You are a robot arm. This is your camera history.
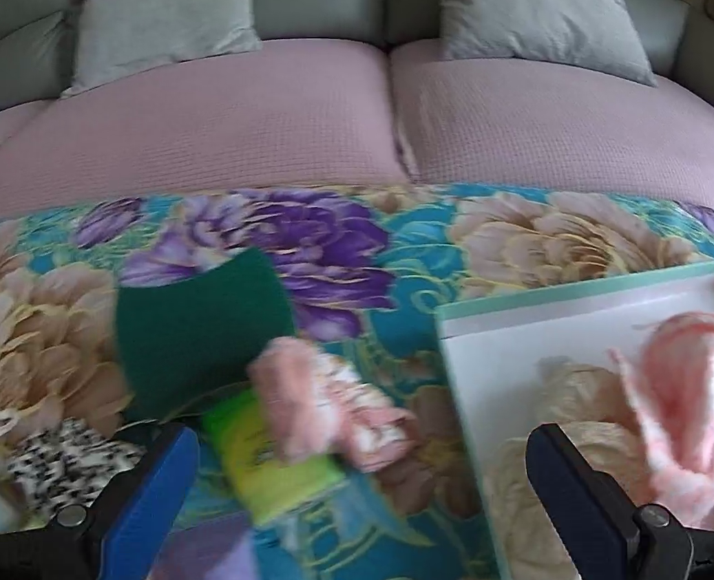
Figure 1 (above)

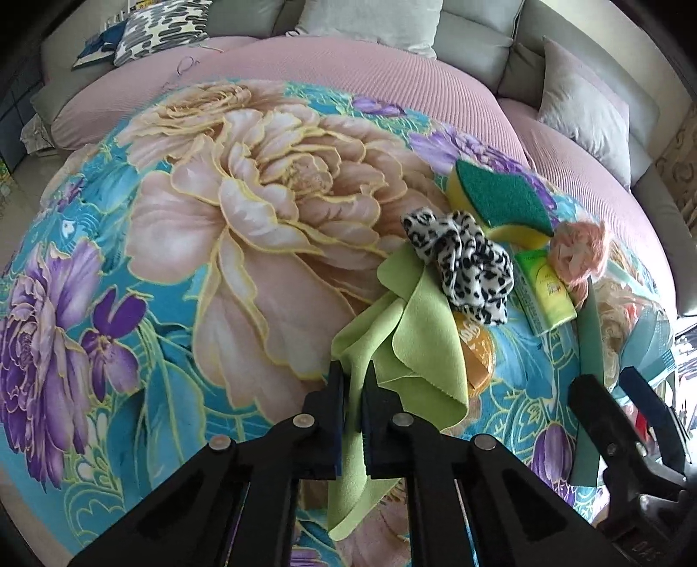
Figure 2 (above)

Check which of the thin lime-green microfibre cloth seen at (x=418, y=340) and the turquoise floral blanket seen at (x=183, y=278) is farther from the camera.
The turquoise floral blanket is deeper.
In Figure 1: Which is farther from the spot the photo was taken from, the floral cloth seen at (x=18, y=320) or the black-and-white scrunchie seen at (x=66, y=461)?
That would be the floral cloth.
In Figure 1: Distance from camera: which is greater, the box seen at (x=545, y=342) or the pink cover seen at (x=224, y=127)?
The more distant is the pink cover.
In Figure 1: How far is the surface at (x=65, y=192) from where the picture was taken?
The surface at (x=65, y=192) sits about 38.5 cm away.
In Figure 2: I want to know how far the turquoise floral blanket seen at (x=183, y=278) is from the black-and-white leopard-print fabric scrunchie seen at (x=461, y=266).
approx 16.0 cm
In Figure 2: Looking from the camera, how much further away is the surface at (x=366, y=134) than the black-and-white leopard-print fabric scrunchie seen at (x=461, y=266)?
That's about 11.3 cm.
